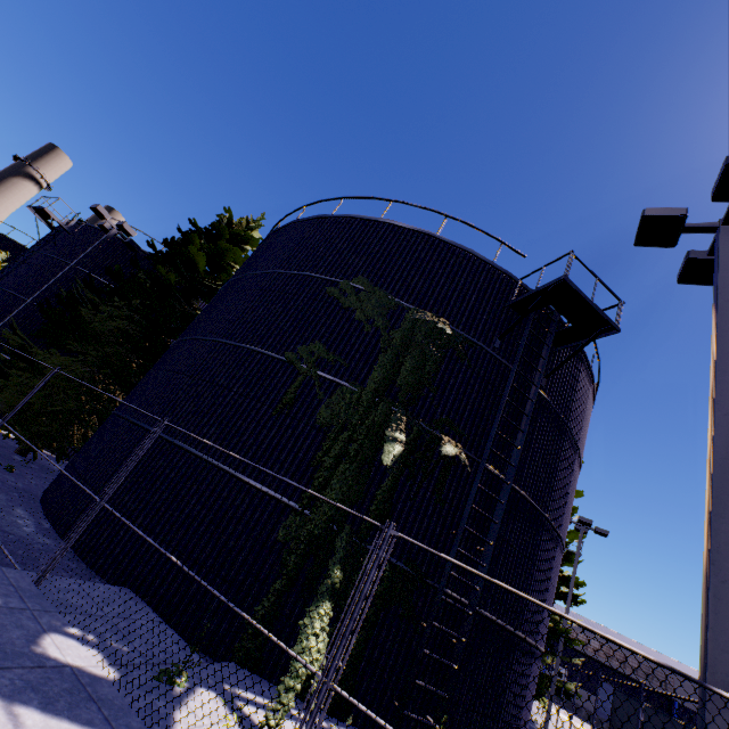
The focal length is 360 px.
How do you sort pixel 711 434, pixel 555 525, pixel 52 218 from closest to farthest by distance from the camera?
1. pixel 711 434
2. pixel 555 525
3. pixel 52 218

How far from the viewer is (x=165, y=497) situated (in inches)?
327

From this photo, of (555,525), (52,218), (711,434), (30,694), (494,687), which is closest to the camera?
(30,694)

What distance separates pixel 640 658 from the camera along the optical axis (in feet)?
141

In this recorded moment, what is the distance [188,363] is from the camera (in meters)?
11.0

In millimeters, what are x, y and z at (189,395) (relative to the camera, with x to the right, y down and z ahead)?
(-4789, 858, 9984)

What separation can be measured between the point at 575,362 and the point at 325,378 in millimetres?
9072

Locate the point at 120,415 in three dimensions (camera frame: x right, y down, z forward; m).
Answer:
(-7.41, 1.54, 11.05)

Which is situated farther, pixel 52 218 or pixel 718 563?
pixel 52 218

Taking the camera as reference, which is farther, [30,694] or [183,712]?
[183,712]

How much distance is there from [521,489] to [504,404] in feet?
7.92

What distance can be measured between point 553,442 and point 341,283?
26.8 feet

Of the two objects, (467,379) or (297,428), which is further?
(467,379)

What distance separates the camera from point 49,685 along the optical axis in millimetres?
3846

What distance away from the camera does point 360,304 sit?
10.6 m

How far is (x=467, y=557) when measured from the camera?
8.27 meters

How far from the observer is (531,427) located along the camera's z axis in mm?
10703

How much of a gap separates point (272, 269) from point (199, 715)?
36.7ft

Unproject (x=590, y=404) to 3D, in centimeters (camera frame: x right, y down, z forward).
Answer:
(890, 159, 1434)

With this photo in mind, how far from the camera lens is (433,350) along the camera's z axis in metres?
10.0

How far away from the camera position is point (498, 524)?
28.9ft

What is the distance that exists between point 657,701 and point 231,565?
60.9 meters

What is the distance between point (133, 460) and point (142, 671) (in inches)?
123
